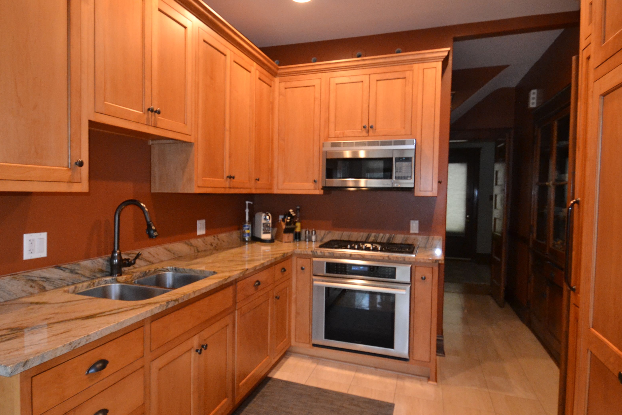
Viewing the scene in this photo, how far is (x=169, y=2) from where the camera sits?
200cm

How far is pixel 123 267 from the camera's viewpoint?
204cm

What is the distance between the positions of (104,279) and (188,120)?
1.03m

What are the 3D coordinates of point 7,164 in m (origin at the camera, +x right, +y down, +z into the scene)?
(-1.02, -0.14, 1.16)

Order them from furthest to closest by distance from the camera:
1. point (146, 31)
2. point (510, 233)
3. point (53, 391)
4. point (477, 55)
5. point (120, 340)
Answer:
point (510, 233) > point (477, 55) > point (146, 31) > point (120, 340) > point (53, 391)

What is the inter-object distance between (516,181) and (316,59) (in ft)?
10.2

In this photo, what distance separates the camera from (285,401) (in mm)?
2562

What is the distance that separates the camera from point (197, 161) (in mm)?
2345

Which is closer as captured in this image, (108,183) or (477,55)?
(108,183)

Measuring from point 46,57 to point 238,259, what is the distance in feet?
5.58

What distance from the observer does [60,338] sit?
43.2 inches

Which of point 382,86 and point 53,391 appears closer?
point 53,391

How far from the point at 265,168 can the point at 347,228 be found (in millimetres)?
1011

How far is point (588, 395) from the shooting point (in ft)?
4.32

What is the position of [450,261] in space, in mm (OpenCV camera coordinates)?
(2753, 1084, 8114)

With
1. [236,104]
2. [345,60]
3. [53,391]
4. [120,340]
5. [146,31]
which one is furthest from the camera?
[345,60]

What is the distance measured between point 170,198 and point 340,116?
1668 millimetres

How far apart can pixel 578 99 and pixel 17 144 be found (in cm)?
254

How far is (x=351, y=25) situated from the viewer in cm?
334

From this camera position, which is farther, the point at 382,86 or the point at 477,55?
the point at 477,55

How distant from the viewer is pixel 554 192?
12.6 feet

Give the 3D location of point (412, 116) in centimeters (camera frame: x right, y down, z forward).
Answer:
(81, -75, 324)

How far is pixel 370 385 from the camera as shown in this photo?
289 centimetres
